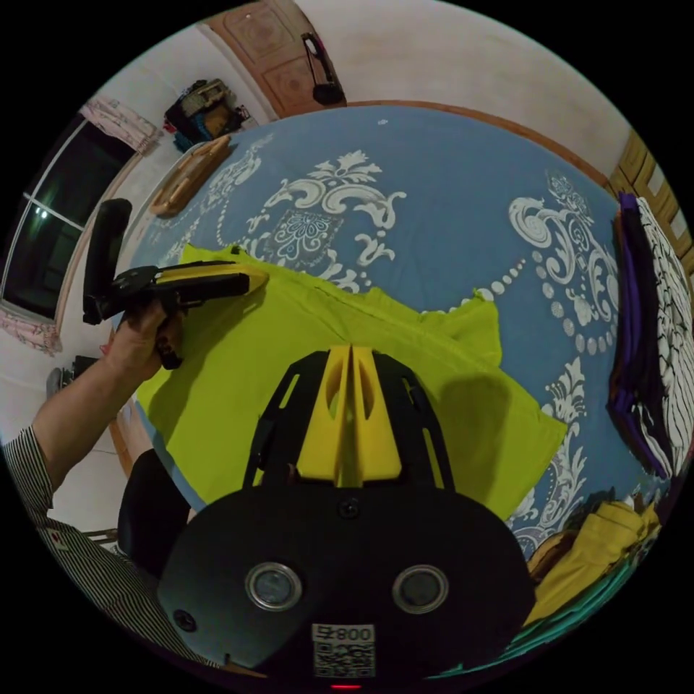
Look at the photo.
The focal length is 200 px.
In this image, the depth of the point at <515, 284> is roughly 21.0 centimeters.
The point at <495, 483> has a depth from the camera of 16.3 centimeters.
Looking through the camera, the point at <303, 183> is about 34.1 centimeters away.
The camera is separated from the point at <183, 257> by 36.4 centimeters.
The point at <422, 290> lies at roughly 24.7 centimeters from the camera.
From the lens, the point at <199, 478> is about 26.7 centimeters away.
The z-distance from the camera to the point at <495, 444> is 16.9 centimeters.
